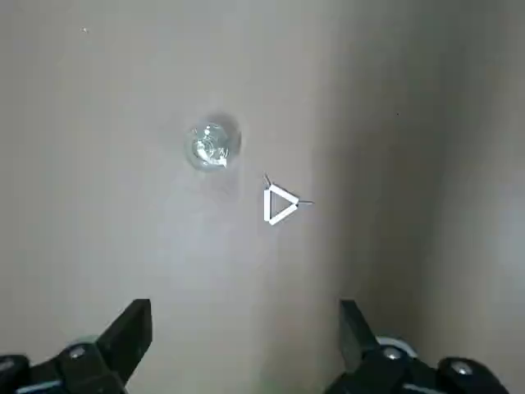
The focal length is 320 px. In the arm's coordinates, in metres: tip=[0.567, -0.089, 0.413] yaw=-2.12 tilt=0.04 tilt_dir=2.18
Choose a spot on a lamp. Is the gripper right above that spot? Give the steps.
Lamp: pixel (213, 145)
Where the gripper would land: (267, 190)
Error right in the image ≈ -0.094 m
Error up in the image ≈ 0.081 m
Image right, in the arm's axes = (cos(yaw), sin(yaw)) = (cos(-2.12), sin(-2.12)) = (-0.522, -0.853)
Image up, in the arm's axes = (-sin(yaw), cos(yaw)) = (0.853, -0.522)
Move = error right × image right + error up × image up = -0.094 × (-0.522, -0.853) + 0.081 × (0.853, -0.522) = (0.118, 0.038) m
New position = tip + move = (0.567, -0.089) + (0.118, 0.038) = (0.685, -0.051) m
Distance to move = √(0.118² + 0.038²) = 0.124 m
Lined up (within 0.02 m)? 0.124 ≥ 0.02, so no
